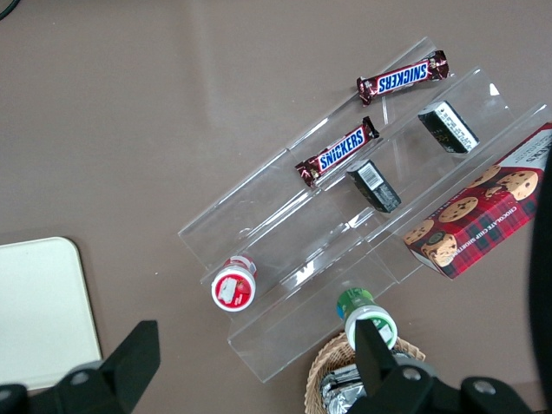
<question>Work out how far point (221, 172) is from the camera's viewpoint. Use mm. Digits only.</question>
<answer>578</answer>
<question>Work out how far point (405, 178) is from the camera's viewpoint. Use mm. Digits only.</question>
<answer>575</answer>
<question>Work out how far point (197, 121) is from the camera's viewpoint. Use mm. Digits only.</question>
<answer>572</answer>
